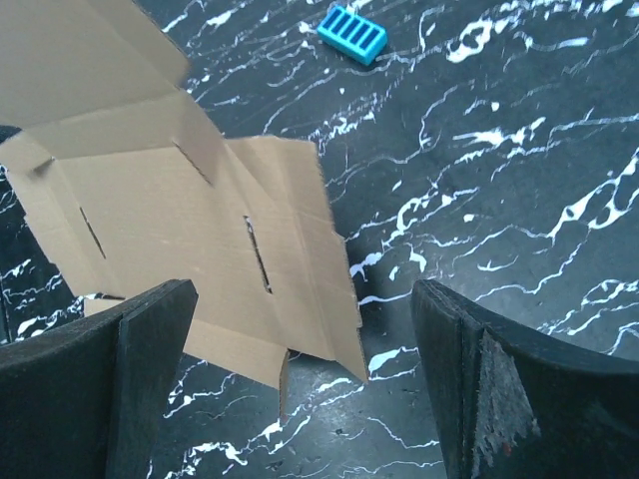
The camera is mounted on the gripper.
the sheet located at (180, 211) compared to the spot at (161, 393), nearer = spot at (161, 393)
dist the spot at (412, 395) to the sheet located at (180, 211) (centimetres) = 19.9
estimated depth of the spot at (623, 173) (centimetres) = 26.4
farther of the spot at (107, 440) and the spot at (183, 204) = spot at (183, 204)
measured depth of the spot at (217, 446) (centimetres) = 31.0
